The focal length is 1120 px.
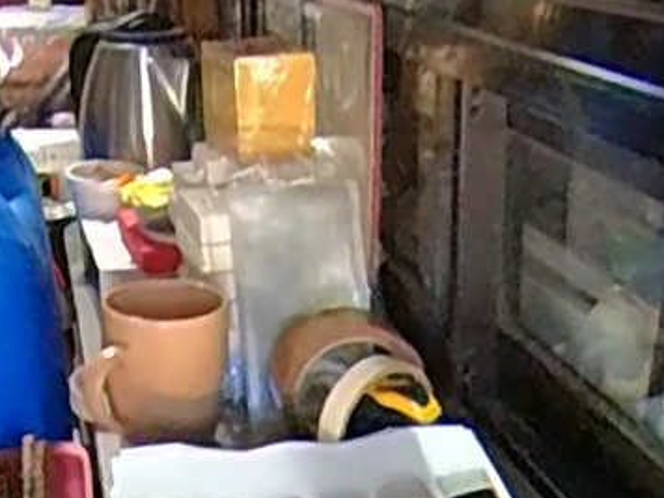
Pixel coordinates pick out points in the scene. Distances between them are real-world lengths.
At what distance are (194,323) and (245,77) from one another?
19.4cm

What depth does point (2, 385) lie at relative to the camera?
40.44 inches

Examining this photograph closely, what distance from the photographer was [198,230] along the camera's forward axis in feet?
2.550

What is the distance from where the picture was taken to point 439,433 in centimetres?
65.6

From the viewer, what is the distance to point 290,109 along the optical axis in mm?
804

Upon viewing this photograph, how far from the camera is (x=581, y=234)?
2.407 ft

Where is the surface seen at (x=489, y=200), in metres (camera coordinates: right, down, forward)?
(0.095, -0.029, 0.686)

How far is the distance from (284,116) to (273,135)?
0.016 metres

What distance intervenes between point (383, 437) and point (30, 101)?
224.5 centimetres

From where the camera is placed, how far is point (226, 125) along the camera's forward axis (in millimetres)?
804

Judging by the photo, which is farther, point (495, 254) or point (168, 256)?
point (168, 256)

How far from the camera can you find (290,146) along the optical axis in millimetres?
813

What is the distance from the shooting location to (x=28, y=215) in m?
1.108

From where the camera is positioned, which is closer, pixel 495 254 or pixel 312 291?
pixel 495 254

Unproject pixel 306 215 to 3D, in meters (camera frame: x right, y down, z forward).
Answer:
(-0.018, -0.024, 0.791)

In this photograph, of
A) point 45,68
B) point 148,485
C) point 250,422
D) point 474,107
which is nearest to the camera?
point 148,485

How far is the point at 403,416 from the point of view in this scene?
26.80 inches

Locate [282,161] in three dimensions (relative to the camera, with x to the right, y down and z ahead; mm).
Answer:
(-36, -63, 809)

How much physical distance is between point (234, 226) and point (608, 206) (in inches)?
9.80

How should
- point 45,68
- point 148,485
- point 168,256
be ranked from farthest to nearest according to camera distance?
point 45,68, point 168,256, point 148,485

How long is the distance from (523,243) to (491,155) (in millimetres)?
68

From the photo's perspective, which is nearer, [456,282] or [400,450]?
[400,450]

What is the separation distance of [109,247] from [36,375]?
144 millimetres
